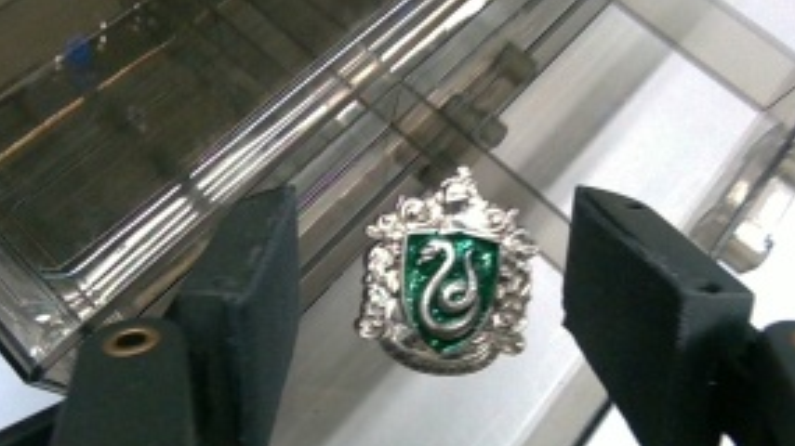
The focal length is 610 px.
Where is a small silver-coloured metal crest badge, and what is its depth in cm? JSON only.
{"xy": [450, 255], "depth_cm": 9.9}
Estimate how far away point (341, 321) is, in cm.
19.7
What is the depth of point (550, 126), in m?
0.232
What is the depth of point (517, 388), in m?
0.193
